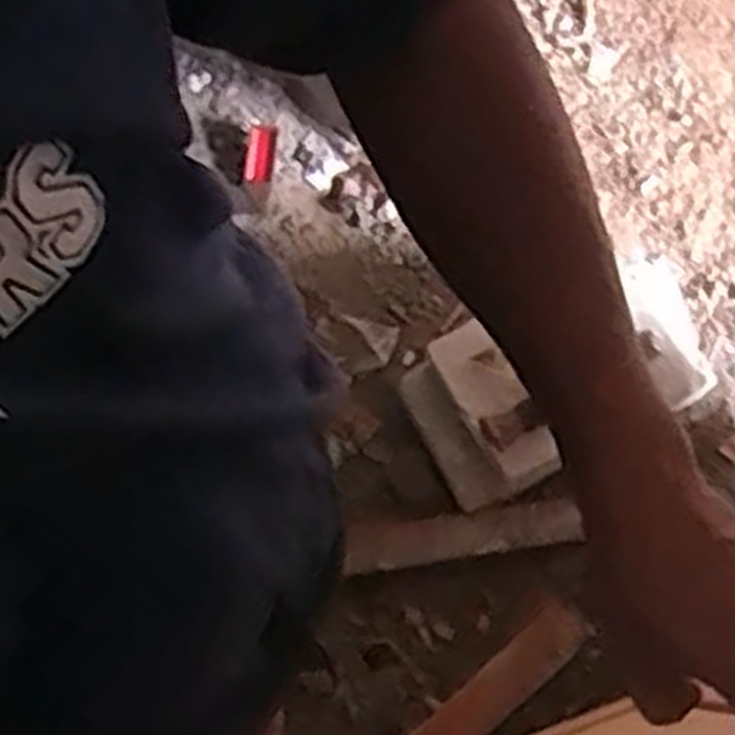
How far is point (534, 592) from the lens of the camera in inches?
53.77

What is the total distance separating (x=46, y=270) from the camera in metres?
0.295

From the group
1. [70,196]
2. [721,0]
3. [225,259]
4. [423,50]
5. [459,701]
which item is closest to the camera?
[70,196]

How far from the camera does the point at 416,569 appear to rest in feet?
4.574

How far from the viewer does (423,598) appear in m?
1.385

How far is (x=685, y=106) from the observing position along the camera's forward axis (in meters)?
1.650

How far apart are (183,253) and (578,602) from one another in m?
0.956

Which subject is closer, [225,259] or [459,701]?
[225,259]

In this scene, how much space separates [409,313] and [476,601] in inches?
15.80

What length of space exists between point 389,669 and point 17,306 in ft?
3.718

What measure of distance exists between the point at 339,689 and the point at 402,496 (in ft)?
0.843

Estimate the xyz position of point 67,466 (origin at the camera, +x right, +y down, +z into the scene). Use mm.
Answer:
(-148, 49, 543)

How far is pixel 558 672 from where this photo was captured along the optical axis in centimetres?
132.4

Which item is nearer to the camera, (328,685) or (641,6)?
(328,685)

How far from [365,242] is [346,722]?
655 mm

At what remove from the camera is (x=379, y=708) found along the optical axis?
4.334 ft

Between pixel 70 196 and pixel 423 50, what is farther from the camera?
pixel 423 50

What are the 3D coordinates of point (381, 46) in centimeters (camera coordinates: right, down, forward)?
(0.6, -12.6, 44.0)

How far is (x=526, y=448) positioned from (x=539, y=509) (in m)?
0.098

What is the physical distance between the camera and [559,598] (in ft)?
4.439

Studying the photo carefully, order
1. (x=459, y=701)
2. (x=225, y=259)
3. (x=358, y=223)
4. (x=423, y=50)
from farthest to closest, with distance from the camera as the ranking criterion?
(x=358, y=223) → (x=459, y=701) → (x=225, y=259) → (x=423, y=50)

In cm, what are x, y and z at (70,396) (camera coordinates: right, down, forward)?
(-14.4, 1.5, 53.9)

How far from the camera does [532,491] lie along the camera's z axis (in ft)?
4.423
